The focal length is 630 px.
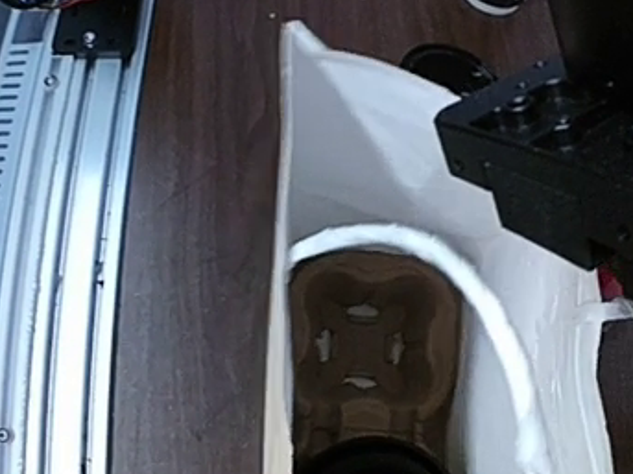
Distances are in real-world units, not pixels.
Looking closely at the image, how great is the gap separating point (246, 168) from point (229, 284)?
88 millimetres

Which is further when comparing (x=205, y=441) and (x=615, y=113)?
(x=205, y=441)

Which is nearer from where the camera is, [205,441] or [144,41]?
[205,441]

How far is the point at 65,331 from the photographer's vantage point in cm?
40.3

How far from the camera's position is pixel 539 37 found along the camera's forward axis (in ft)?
1.727

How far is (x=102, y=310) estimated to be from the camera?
411mm

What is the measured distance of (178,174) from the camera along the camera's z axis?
449 millimetres

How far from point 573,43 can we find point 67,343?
38.1 centimetres

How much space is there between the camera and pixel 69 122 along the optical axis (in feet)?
1.481

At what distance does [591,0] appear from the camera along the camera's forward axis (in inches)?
3.82

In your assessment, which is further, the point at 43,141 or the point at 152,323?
the point at 43,141

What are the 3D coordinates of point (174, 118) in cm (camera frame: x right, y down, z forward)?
(-10.8, -9.0, 46.2)

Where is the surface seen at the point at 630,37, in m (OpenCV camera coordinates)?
(0.054, -0.034, 0.095)

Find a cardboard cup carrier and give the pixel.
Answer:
(373, 329)

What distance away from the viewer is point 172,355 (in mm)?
408

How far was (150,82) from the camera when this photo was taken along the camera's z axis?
47.0 cm

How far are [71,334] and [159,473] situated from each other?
4.39 inches

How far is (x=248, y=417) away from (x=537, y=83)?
0.329 meters
